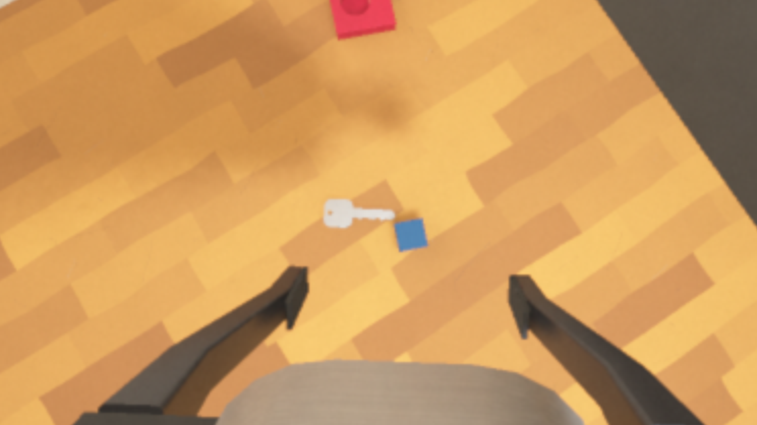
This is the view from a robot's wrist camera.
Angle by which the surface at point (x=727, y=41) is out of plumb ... 0°
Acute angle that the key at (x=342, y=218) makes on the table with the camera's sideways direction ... 3°
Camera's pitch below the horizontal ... 87°
